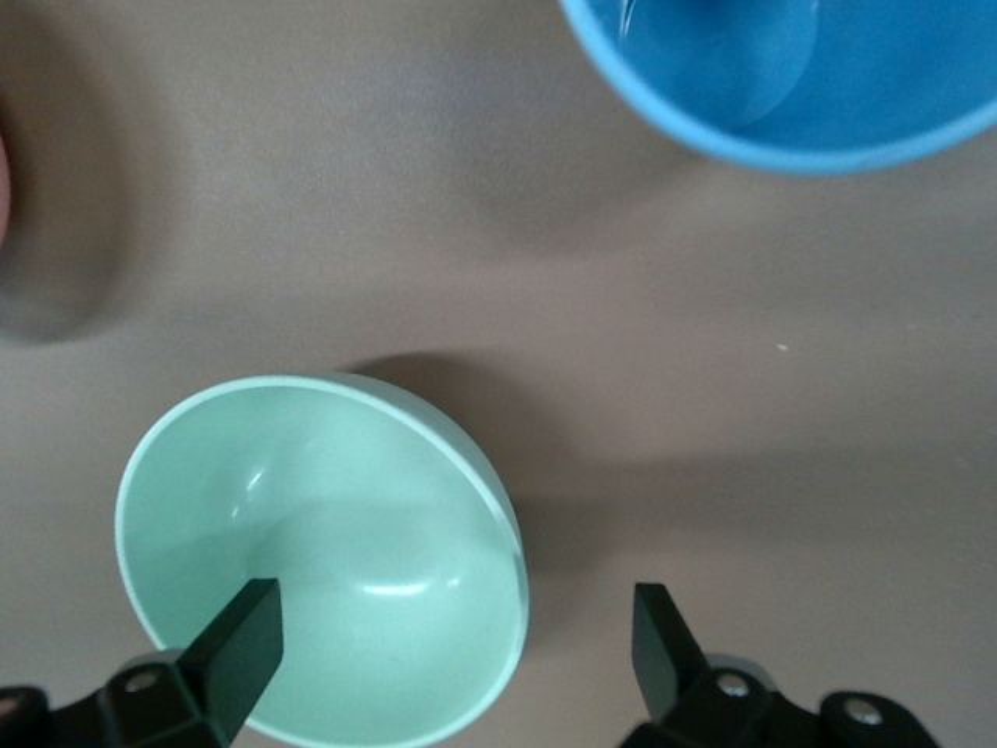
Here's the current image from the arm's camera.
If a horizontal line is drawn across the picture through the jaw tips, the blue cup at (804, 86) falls above it.
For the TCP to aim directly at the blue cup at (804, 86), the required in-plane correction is 90 mm to the right and 136 mm up.
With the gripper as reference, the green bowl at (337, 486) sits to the left.
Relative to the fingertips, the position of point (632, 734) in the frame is lower.
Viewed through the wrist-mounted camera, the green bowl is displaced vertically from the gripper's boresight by 11 mm up.
